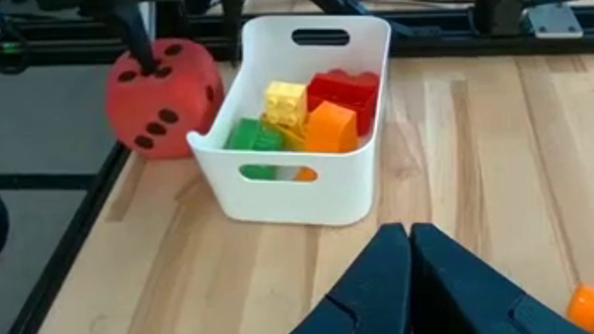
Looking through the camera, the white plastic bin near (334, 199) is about 41.8 cm away.
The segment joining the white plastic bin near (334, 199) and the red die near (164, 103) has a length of 17.5 cm.
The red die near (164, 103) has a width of 9.8 cm.
